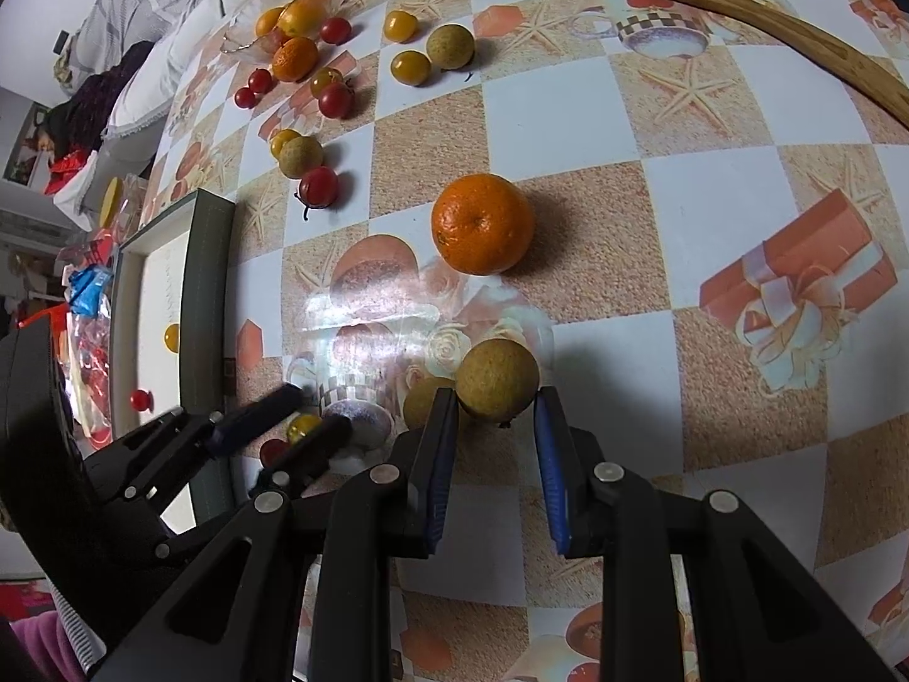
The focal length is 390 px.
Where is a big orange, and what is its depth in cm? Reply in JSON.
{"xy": [480, 221], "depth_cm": 13.2}
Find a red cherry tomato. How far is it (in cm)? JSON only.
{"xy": [337, 31], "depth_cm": 21.2}
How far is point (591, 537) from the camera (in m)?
0.065
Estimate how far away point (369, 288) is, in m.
0.180
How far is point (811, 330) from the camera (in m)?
0.115
